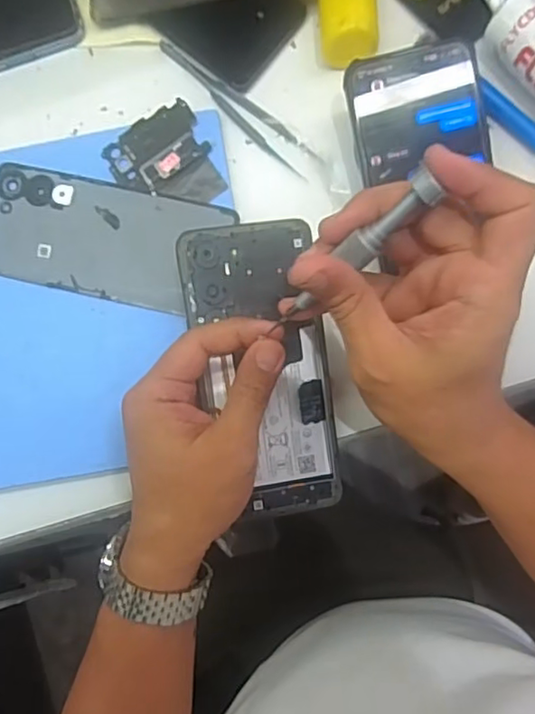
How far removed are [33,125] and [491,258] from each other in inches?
12.55

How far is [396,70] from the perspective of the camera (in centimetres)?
38.3

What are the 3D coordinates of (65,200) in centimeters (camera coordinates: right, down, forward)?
(-13.2, -9.8, 39.8)

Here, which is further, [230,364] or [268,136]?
[268,136]

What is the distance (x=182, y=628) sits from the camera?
0.323m

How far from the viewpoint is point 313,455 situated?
0.342 meters

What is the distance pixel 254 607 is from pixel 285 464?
0.219 metres

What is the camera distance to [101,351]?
1.236 feet

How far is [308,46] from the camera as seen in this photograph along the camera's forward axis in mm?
431

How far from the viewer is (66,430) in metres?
0.367

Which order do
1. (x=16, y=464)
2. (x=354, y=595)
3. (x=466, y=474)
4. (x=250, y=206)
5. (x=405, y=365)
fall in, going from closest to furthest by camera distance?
(x=405, y=365) < (x=466, y=474) < (x=16, y=464) < (x=250, y=206) < (x=354, y=595)

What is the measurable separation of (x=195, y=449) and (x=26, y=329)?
0.526ft

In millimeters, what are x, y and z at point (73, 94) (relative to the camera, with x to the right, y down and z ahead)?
(-133, -173, 429)

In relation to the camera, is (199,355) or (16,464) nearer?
(199,355)

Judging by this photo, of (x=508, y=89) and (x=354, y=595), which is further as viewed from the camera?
(x=354, y=595)

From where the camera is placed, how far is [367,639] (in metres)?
0.376

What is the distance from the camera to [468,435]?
11.44 inches

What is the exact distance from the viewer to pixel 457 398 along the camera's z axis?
0.910 ft

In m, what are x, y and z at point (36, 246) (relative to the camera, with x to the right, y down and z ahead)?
(-0.150, -0.068, 0.391)

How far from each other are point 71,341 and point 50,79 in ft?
0.604

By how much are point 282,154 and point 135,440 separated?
8.70 inches

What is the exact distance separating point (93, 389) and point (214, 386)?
0.297 ft

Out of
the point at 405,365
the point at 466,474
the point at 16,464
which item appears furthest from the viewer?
the point at 16,464
